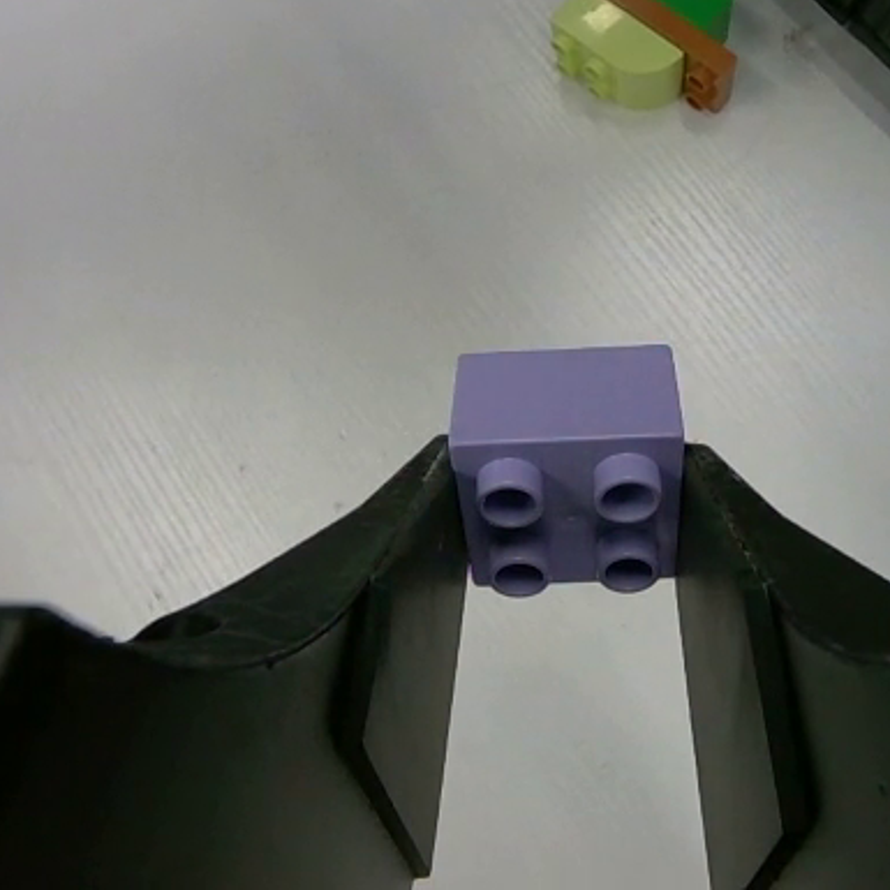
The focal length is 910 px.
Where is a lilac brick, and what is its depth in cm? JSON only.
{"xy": [569, 417], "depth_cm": 12.8}
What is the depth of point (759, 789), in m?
0.075
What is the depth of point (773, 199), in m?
0.340
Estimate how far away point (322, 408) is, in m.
0.337
